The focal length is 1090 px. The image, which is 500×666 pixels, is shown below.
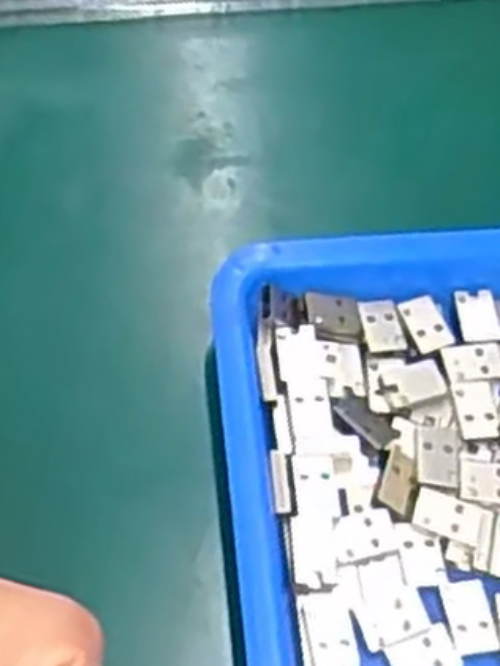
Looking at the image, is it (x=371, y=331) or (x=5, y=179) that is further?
(x=5, y=179)

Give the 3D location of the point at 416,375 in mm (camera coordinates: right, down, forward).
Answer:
(50, 12, 344)

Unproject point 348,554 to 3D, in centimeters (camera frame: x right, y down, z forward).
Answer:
(2.6, 5.9, 31.7)

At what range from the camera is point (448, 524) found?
32.5cm

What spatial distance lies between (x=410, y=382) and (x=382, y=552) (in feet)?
0.17

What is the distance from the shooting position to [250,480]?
318 mm

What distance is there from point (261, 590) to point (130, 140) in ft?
0.55

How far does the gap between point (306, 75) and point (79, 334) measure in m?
0.14

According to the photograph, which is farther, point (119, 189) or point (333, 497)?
point (119, 189)

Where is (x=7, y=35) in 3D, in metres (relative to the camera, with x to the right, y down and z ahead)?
(-0.096, -0.117, 0.412)

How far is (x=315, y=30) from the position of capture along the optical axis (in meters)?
0.43

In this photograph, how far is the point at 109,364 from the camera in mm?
357

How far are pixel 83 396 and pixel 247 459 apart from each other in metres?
0.06

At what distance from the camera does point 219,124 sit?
0.40 metres

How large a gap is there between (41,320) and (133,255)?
0.04 meters

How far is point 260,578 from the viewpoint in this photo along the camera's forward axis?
0.31 m

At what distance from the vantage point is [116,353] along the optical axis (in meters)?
0.36

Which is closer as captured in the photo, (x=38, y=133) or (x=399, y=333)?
(x=399, y=333)

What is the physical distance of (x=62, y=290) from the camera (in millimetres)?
364

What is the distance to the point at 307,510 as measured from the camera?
319 millimetres

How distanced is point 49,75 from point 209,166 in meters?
0.08
